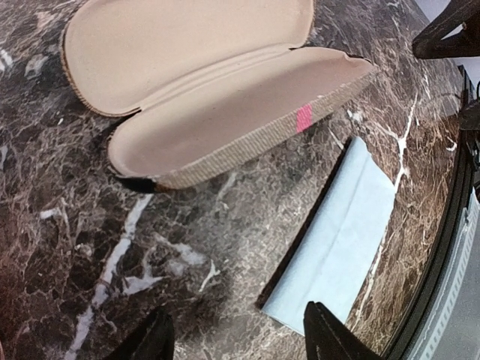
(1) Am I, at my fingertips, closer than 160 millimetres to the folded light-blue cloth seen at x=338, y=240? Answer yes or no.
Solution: yes
